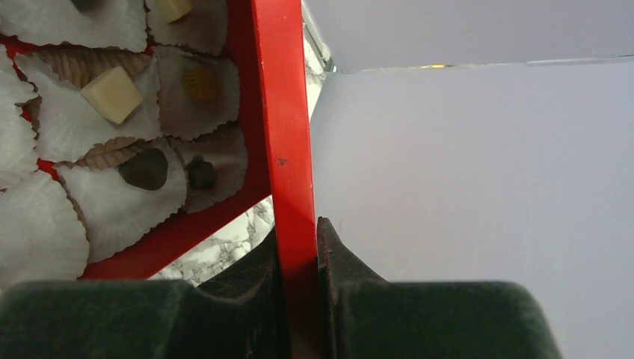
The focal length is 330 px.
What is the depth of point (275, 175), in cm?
8.5
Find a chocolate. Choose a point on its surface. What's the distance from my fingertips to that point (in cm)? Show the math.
Where the fingertips would meet: pixel (307, 222), depth ≈ 14.9 cm
Chocolate: pixel (143, 168), depth ≈ 23.4 cm
Ahead = object depth - fingertip depth = 23.4 - 14.9 = 8.5 cm
Right of the fingertips ≈ -12.2 cm
Down from the fingertips ≈ -2.8 cm
Straight-line distance = √(ahead² + right² + down²) = √(8.5² + (-12.2)² + (-2.8)²) = 15.1 cm
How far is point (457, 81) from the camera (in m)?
0.453
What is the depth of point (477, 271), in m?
0.344
